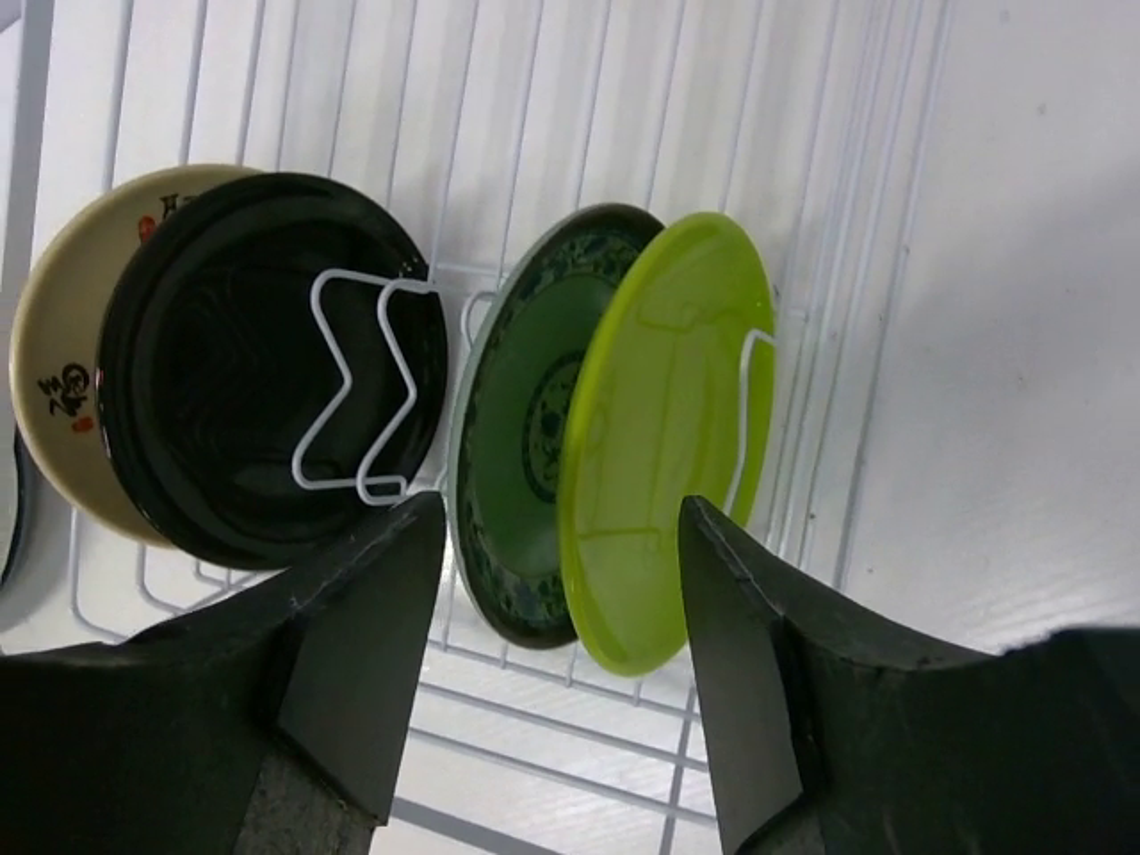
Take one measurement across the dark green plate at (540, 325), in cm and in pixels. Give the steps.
True size ≈ 12.2 cm
Edges: (493, 627), (581, 210)
Size in the image = √((581 − 493)² + (627 − 210)²) = 426 px
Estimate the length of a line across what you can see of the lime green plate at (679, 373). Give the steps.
True size ≈ 14.1 cm
Edges: (620, 674), (707, 214)
Size in the image = √((707 − 620)² + (674 − 214)²) = 468 px
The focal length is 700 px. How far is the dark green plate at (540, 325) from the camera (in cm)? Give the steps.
Distance from the camera = focal length × true size / size in the image = 700 × 12.2 / 426 = 20.0 cm
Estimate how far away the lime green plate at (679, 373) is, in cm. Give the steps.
Distance from the camera = focal length × true size / size in the image = 700 × 14.1 / 468 = 21.1 cm
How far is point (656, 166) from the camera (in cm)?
30.4
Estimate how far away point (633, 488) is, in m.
0.203
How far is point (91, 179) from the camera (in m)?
0.377
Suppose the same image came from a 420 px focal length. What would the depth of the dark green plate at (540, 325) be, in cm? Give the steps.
Distance from the camera = focal length × true size / size in the image = 420 × 12.2 / 426 = 12.0 cm
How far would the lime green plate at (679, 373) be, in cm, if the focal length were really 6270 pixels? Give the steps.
Distance from the camera = focal length × true size / size in the image = 6270 × 14.1 / 468 = 188.9 cm
